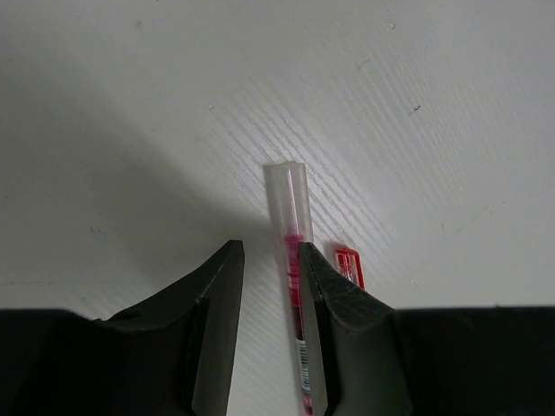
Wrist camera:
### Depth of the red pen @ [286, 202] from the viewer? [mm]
approx. 155 mm

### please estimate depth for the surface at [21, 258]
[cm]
approx. 12.7 cm

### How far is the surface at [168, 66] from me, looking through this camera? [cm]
approx. 13.0 cm

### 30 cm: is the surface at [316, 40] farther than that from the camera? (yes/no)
no

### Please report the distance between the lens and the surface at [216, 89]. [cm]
approx. 13.7 cm

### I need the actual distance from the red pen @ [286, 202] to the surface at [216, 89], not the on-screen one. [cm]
approx. 5.5 cm

